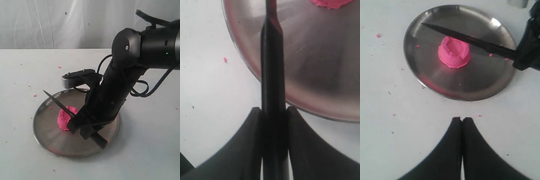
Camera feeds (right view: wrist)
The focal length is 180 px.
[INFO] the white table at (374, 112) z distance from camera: 33.9 cm
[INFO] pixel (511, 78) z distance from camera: 39.5 cm
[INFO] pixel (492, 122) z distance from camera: 35.7 cm
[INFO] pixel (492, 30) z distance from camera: 45.2 cm
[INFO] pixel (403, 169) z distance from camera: 30.7 cm
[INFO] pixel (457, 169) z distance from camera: 6.6 cm
